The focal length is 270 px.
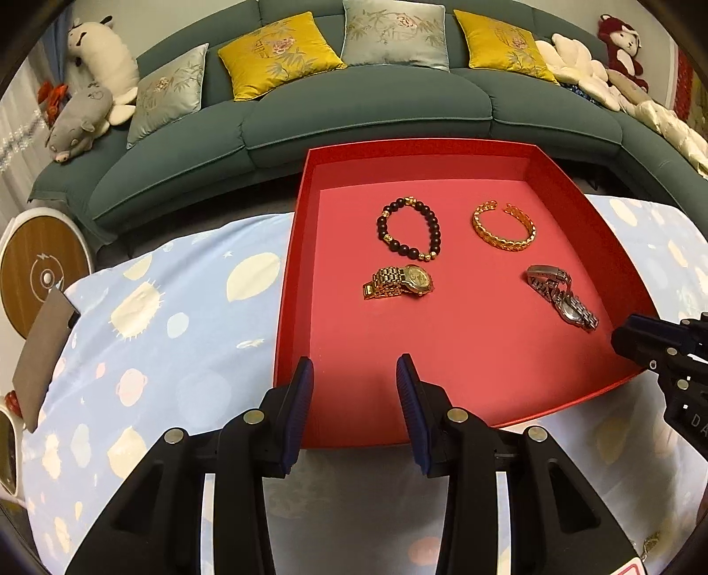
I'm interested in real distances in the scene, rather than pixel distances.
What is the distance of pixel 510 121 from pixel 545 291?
28.57 inches

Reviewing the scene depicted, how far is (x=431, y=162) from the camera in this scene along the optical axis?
24.3 cm

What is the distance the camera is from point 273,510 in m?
0.12

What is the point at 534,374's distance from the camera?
141mm

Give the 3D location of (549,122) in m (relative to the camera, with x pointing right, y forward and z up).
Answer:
(0.603, 0.559, 0.545)

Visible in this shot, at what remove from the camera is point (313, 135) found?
1.997ft

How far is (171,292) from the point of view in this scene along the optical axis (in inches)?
8.43

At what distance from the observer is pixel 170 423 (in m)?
0.15

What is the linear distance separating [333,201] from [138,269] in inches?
9.13

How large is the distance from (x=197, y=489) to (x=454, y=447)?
0.256ft

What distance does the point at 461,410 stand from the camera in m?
0.08

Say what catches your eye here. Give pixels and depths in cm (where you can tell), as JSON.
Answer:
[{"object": "silver watch", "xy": [562, 296], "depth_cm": 16.0}, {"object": "gold watch", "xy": [398, 280], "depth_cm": 17.9}, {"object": "grey card", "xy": [42, 354]}, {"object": "red tray", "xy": [310, 185]}, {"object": "green sofa", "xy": [367, 105], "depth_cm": 57.6}, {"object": "dark bead bracelet", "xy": [409, 227]}]

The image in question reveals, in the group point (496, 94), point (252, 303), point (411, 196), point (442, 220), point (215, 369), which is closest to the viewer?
point (215, 369)

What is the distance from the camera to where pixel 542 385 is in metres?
0.14

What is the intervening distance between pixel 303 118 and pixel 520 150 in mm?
565

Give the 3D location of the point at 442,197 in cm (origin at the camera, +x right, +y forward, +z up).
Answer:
(8.3, 24.0, 9.5)

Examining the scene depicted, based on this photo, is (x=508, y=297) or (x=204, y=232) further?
(x=204, y=232)

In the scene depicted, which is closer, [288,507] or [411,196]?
[288,507]
